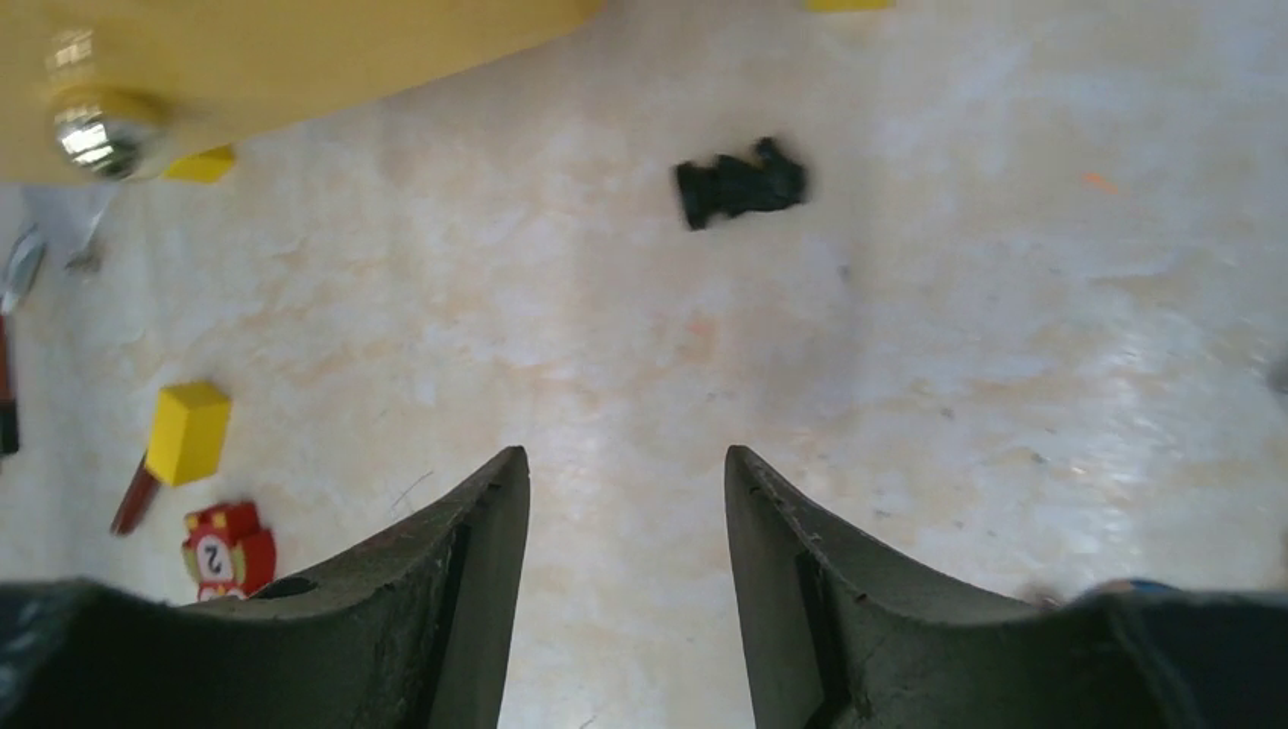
the yellow cube seen at [195, 409] max extent: 5.6 cm.
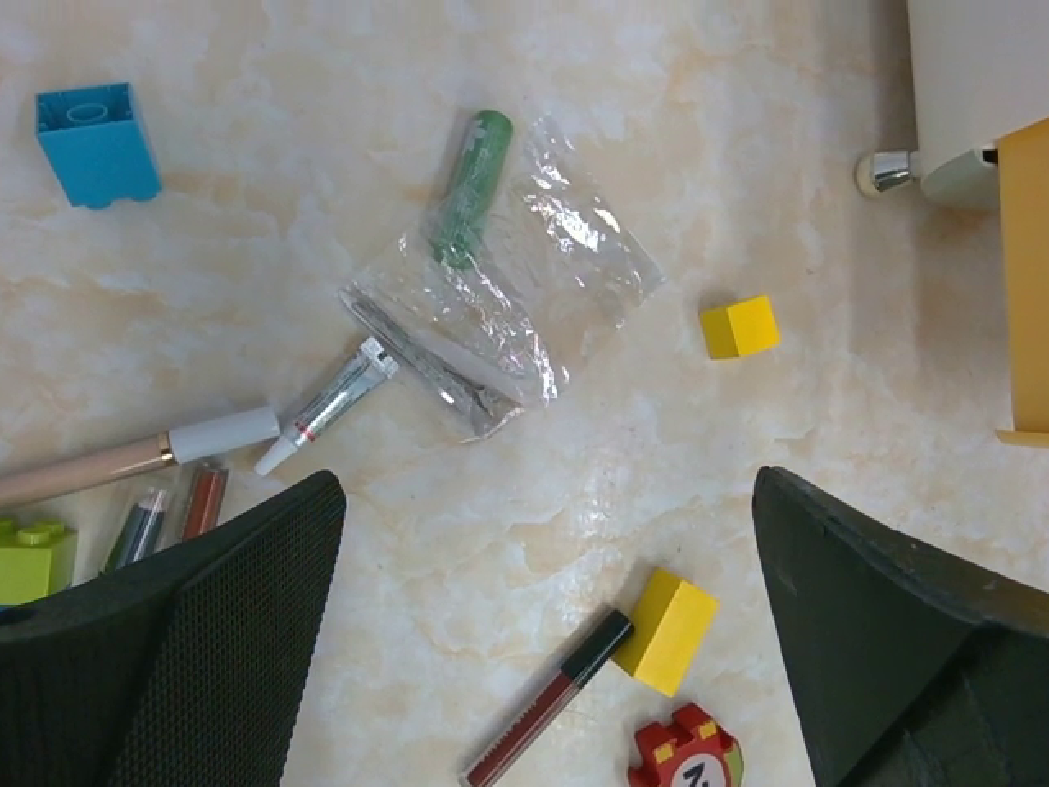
the yellow block seen at [672, 614] max extent: 4.9 cm.
